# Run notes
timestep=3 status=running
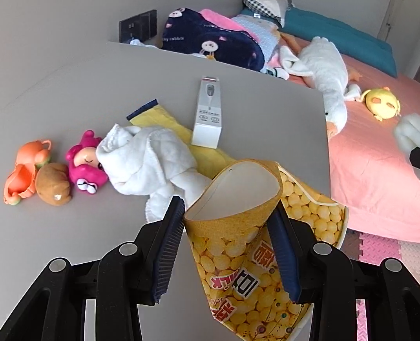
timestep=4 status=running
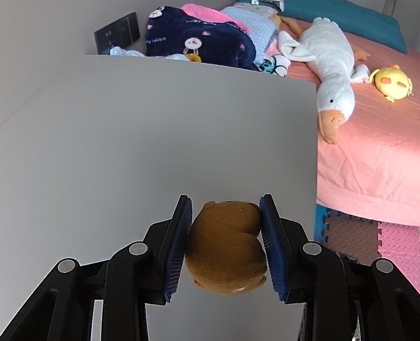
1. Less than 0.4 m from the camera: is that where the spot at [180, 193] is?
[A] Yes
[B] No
A
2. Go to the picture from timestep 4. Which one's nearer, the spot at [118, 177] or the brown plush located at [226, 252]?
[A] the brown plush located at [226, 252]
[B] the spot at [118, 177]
A
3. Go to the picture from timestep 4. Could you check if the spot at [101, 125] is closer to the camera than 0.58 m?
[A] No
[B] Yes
B
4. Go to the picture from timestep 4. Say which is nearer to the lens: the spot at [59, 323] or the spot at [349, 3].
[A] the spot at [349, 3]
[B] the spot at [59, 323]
B
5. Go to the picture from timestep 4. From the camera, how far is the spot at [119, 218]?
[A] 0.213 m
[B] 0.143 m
A
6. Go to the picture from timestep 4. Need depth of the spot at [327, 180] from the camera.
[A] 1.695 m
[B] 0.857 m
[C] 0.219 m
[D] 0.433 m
B
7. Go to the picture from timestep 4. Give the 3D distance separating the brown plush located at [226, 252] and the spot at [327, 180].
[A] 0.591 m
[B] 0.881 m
B
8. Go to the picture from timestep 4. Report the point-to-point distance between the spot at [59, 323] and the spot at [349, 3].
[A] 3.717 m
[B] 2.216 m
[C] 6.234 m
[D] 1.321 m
B
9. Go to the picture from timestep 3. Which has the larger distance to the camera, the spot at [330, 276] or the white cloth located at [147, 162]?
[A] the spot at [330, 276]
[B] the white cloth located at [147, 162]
B
